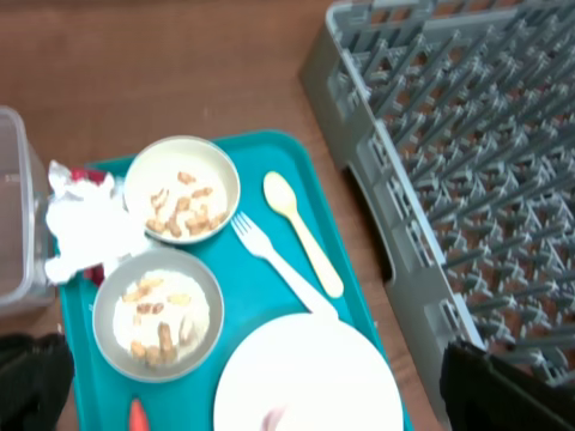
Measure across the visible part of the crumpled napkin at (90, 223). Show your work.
True span ~ 8.6 cm
Edges: (47, 223), (141, 225)
Span in the image = sqrt((141 - 47)**2 + (225 - 223)**2) = 94 px
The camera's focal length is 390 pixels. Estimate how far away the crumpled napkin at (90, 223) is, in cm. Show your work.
Distance = focal length * true span / span in the image = 390 * 8.6 / 94 = 35.7 cm
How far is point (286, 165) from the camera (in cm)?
48.8
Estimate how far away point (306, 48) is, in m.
0.569
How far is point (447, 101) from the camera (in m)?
0.537
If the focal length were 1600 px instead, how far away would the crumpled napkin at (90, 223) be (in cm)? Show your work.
Distance = focal length * true span / span in the image = 1600 * 8.6 / 94 = 146.4 cm
